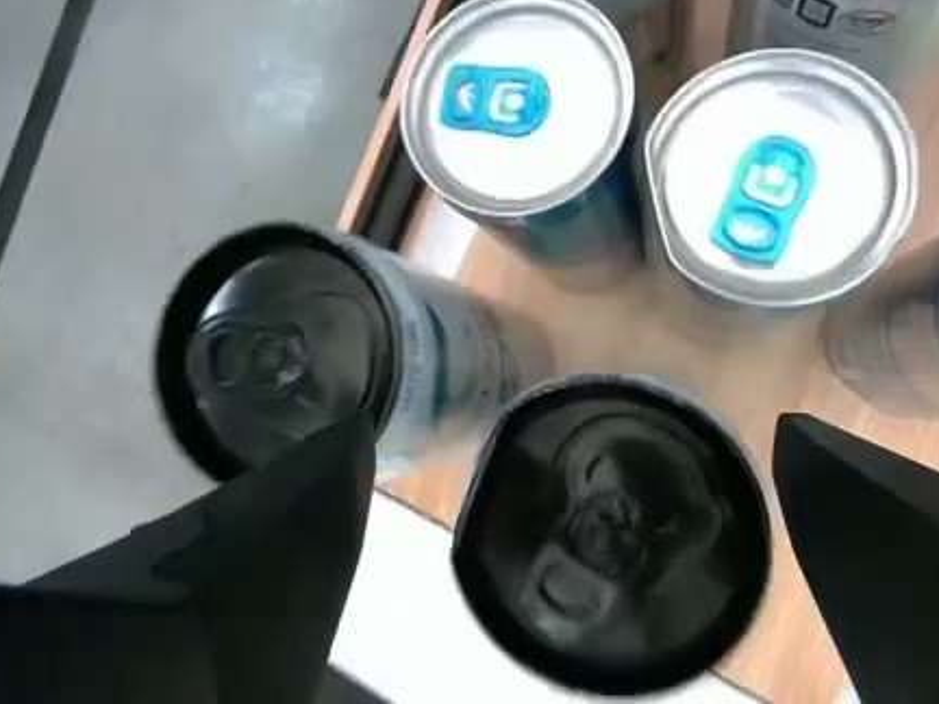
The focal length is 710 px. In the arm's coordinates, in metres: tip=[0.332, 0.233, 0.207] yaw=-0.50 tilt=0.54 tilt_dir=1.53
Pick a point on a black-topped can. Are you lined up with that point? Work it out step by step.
Black-topped can: at (609, 520)
Where the gripper would land: (582, 438)
Offset right in the picture ≈ 0.004 m
Offset up in the picture ≈ -0.014 m
Picture right, in the arm's axes = (cos(yaw), sin(yaw)) = (cos(-0.50), sin(-0.50)) = (0.878, -0.479)
Picture up, in the arm's axes = (-sin(yaw), cos(yaw)) = (0.479, 0.878)
Move = offset right × picture right + offset up × picture up = 0.004 × (0.878, -0.479) + (-0.014) × (0.479, 0.878) = (-0.003, -0.014) m
Goal = tip + move = (0.332, 0.233) + (-0.003, -0.014) = (0.329, 0.219) m
Length of the move = √((-0.003)² + (-0.014)²) = 0.014 m
Lined up (within 0.02 m)? 0.014 < 0.02, so yes
